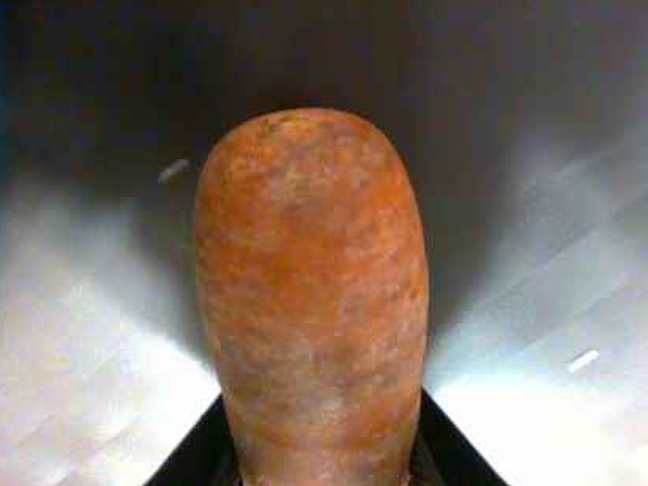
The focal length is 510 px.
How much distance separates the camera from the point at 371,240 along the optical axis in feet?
0.187

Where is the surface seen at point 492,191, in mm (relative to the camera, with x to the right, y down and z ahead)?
(26, -8, 79)

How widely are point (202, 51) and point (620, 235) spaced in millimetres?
71

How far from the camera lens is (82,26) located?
0.068m

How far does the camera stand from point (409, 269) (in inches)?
2.41

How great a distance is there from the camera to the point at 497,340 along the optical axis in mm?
95

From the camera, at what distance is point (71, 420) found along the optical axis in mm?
111

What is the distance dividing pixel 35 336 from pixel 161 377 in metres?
0.025

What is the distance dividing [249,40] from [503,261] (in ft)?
0.175

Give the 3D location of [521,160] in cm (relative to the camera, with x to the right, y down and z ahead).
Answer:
(3.0, -1.2, 7.6)

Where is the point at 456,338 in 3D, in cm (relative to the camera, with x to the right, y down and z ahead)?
(2.5, 1.8, 9.5)

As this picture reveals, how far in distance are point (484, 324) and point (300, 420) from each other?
0.044 m

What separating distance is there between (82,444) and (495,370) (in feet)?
0.299

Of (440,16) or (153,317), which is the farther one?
(153,317)

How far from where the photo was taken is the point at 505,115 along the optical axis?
2.88 inches

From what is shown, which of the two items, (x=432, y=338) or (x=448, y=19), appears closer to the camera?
(x=448, y=19)

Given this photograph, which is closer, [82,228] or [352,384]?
[352,384]

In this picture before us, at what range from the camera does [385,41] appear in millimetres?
69

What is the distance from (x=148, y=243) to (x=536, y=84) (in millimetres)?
65

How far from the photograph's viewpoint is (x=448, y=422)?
7.6 cm

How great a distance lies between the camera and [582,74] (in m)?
0.070
